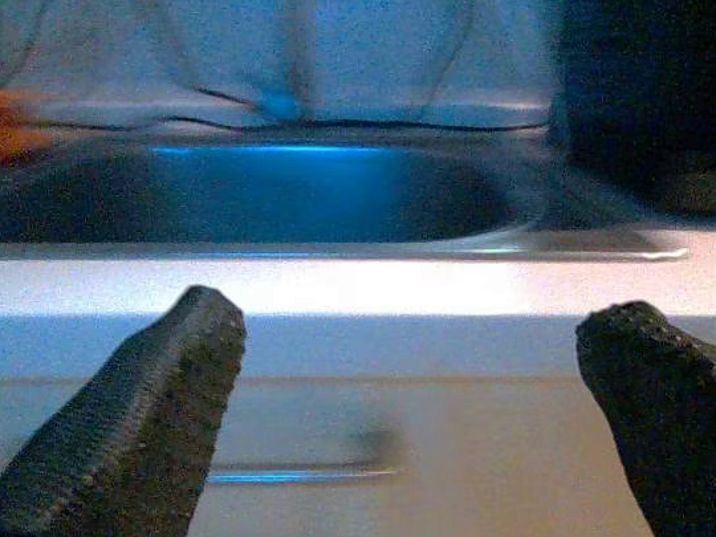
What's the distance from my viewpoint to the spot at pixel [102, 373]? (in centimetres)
That's 7.3 cm.
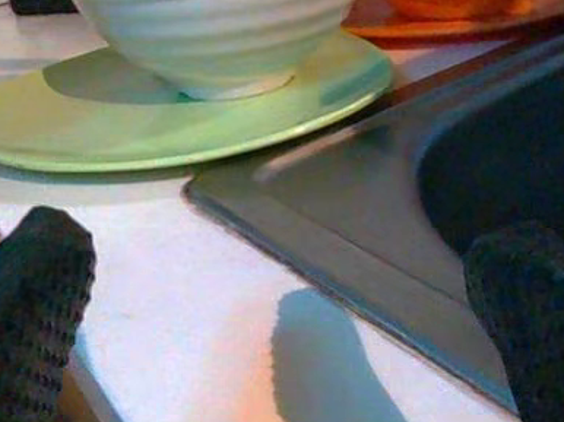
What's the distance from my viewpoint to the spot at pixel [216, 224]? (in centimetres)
That's 21.3 cm.
